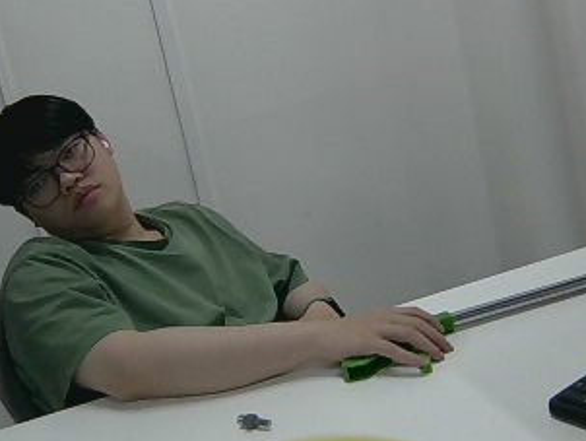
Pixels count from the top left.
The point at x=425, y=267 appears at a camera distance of 2.64 m.
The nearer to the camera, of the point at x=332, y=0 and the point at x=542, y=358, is the point at x=542, y=358.
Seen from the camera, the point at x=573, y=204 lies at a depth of 2.36 m.
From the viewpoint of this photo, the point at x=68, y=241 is 1.38 m away.
